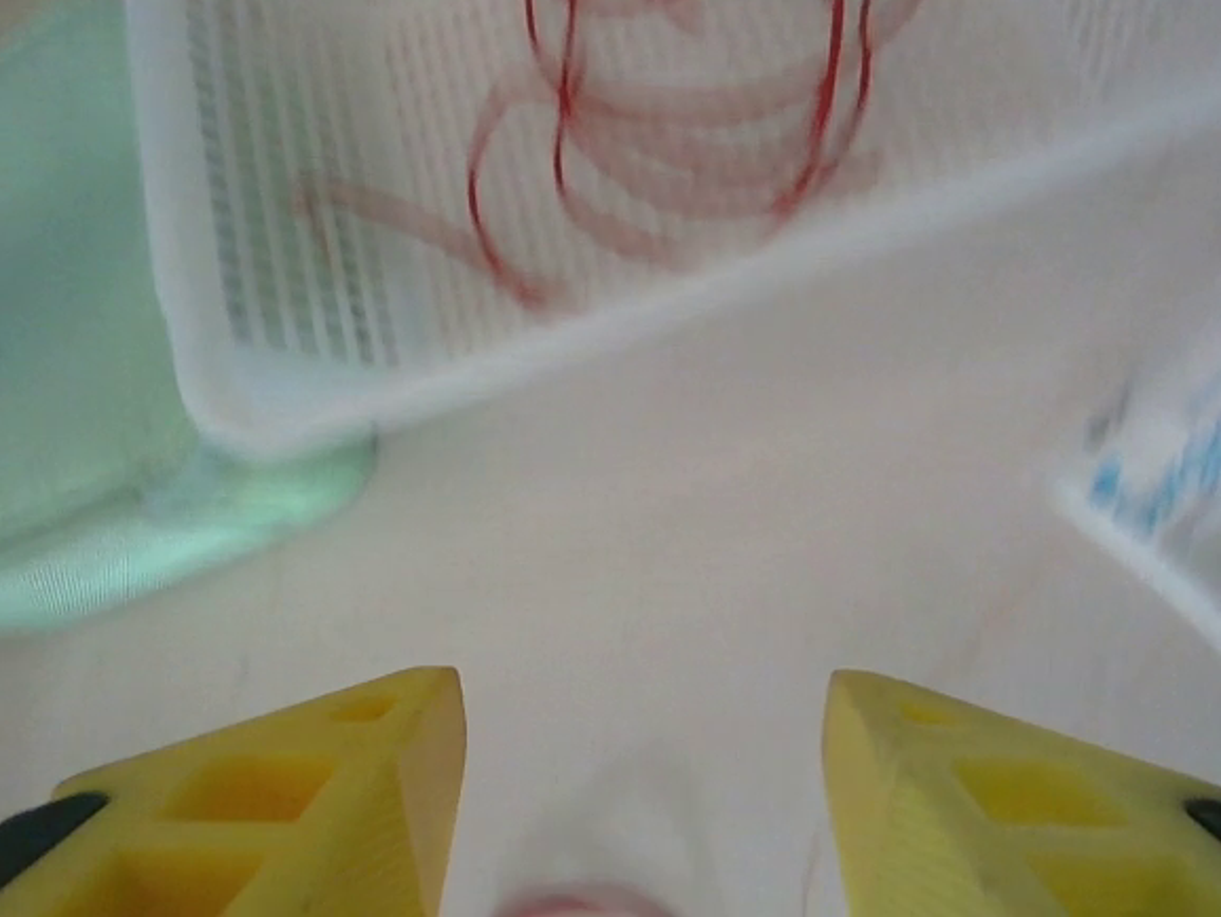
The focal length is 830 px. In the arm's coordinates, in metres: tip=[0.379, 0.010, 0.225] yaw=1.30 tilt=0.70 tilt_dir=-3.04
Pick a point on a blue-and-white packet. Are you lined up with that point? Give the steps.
Blue-and-white packet: pixel (1209, 516)
Where the gripper would land if lowered vertically: (821, 606)
Error right in the image ≈ 0.122 m
Error up in the image ≈ 0.031 m
Image right, in the arm's axes = (cos(yaw), sin(yaw)) = (cos(1.30), sin(1.30)) = (0.267, 0.964)
Image up, in the arm's axes = (-sin(yaw), cos(yaw)) = (-0.964, 0.267)
Move = error right × image right + error up × image up = 0.122 × (0.267, 0.964) + 0.031 × (-0.964, 0.267) = (0.003, 0.126) m
Target = tip + move = (0.379, 0.010) + (0.003, 0.126) = (0.382, 0.136) m
Length of the move = √(0.003² + 0.126²) = 0.126 m
Lined up (within 0.02 m)? 0.126 ≥ 0.02, so no
